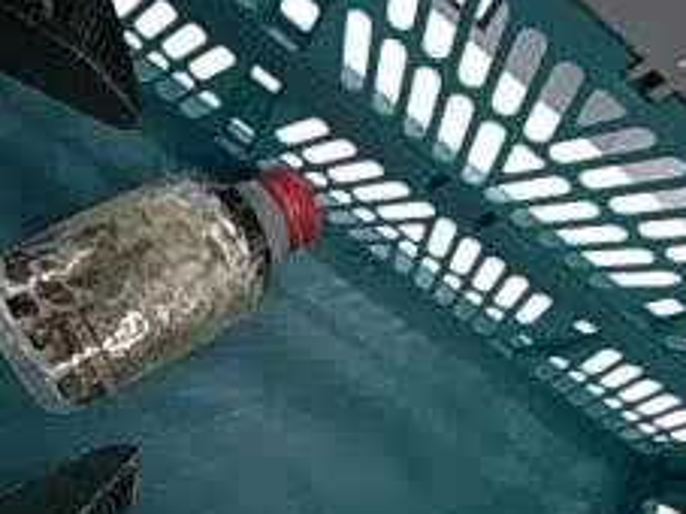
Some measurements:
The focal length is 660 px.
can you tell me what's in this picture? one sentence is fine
a clear bottle is lying inside a teal basket with slotted sides, with the dark tips of a gripper showing at the left edge.
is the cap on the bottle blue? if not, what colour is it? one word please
red
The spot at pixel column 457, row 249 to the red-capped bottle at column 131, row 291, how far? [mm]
Approx. 135 mm.
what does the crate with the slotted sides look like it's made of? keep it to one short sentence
it looks like it's made of plastic.
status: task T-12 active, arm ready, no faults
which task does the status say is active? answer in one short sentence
the active task is T-12.
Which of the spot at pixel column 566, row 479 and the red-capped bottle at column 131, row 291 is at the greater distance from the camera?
The spot at pixel column 566, row 479.
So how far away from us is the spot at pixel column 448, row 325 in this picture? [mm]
Approx. 354 mm.
